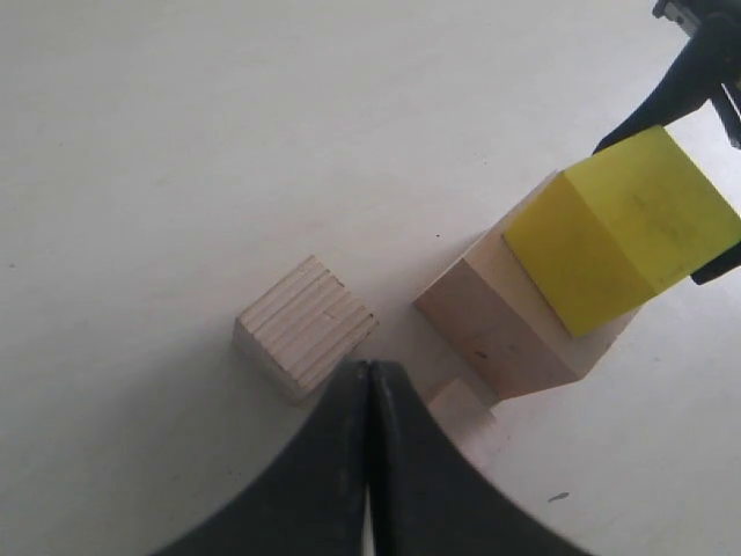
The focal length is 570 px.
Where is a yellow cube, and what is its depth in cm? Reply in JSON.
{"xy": [621, 226], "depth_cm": 22.0}
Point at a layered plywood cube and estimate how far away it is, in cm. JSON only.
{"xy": [459, 411], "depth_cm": 28.4}
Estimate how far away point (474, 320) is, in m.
0.30
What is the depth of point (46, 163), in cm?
31.7
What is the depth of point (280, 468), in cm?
7.7
